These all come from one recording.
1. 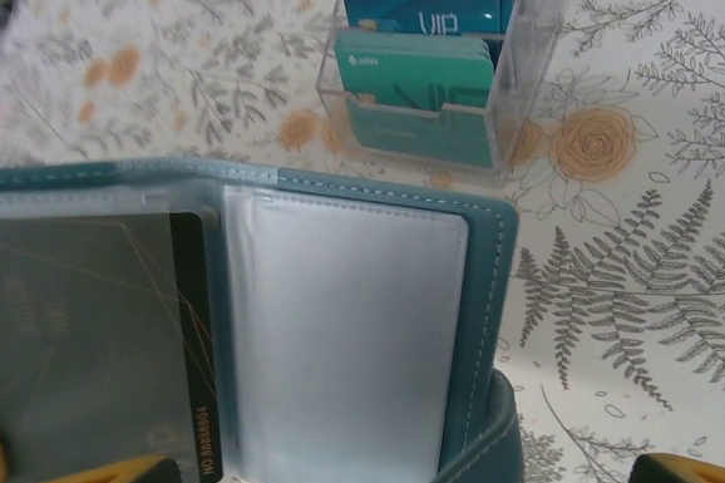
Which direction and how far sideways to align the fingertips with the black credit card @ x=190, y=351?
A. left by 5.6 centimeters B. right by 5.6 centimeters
A
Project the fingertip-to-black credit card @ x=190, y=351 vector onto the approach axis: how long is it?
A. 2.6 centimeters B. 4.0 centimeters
B
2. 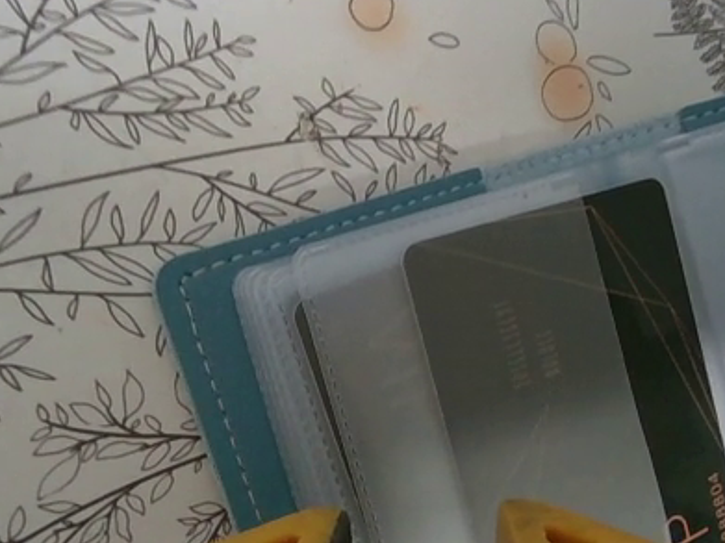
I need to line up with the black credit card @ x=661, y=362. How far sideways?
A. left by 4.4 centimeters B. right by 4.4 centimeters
B
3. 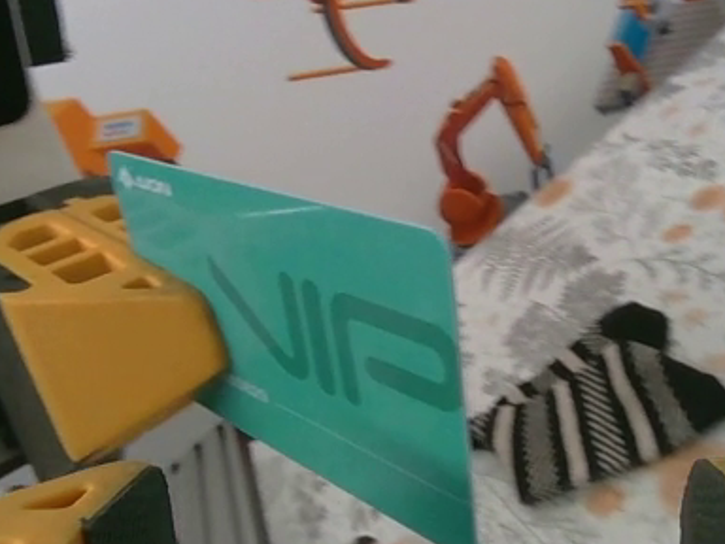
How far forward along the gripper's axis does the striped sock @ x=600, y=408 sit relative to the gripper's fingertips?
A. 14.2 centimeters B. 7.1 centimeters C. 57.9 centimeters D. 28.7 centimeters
D
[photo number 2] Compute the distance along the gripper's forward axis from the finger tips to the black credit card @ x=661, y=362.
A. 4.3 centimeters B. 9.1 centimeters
A
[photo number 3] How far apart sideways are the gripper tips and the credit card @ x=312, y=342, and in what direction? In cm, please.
left by 1.8 centimeters
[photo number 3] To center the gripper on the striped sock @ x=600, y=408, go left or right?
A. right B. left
A
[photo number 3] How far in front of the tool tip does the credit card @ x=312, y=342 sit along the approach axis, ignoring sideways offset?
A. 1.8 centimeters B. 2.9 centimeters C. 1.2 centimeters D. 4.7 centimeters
B
